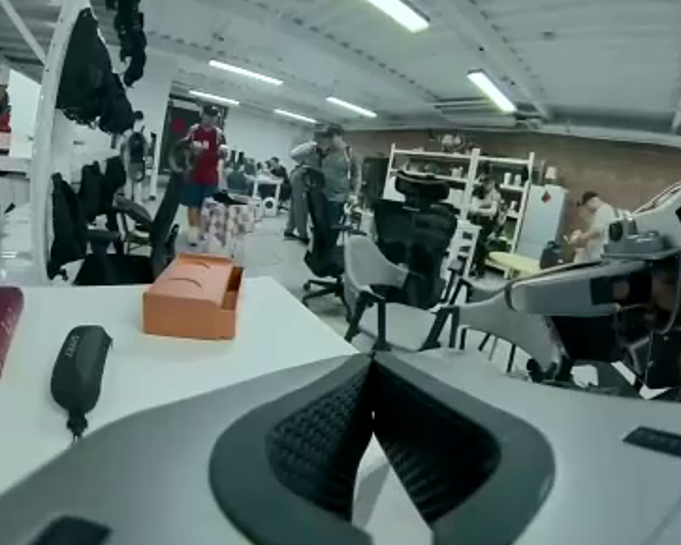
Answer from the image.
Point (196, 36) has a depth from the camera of 3.14 m.
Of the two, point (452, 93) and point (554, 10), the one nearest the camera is point (554, 10).
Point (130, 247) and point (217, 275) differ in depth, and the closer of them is point (217, 275).
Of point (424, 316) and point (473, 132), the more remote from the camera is point (473, 132).
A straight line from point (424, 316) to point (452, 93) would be 4.29 m long.
